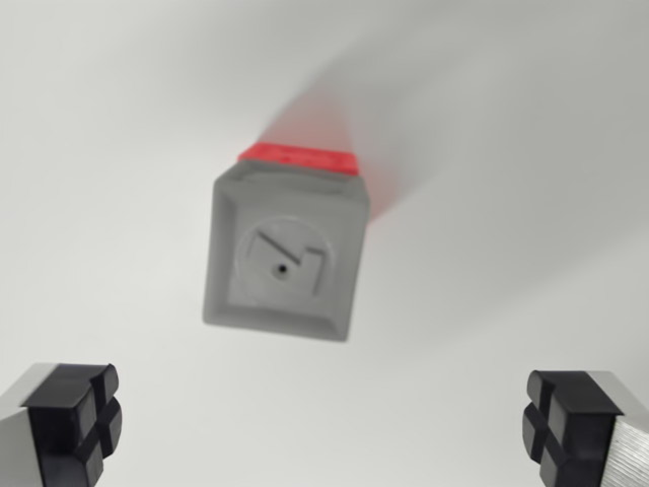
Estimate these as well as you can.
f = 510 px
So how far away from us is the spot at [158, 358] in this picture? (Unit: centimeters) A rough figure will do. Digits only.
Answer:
31
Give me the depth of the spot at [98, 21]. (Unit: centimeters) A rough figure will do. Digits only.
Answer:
26
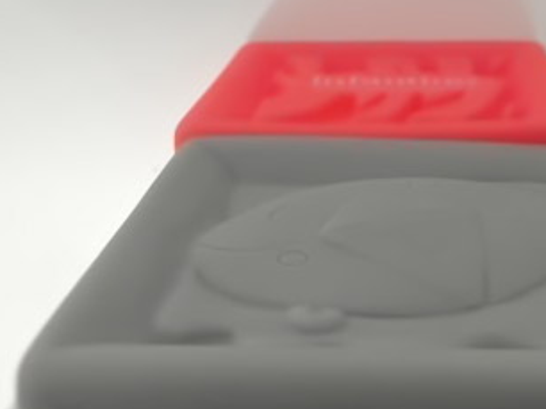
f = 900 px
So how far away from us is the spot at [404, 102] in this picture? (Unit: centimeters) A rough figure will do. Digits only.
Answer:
13
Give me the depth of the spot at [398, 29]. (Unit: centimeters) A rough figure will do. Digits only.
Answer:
16
